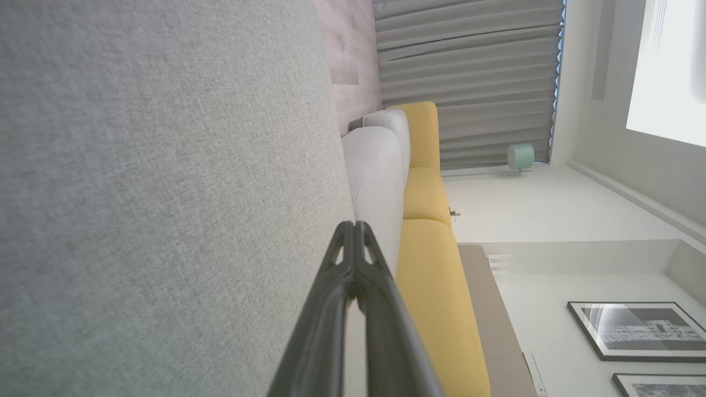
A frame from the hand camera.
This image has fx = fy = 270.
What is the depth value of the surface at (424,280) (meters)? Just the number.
1.21
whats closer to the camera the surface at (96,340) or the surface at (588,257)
surface at (96,340)
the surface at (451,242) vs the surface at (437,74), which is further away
surface at (437,74)
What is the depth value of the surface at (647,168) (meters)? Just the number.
2.16
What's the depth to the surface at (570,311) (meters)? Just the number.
1.62
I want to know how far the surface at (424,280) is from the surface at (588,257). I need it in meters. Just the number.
1.46
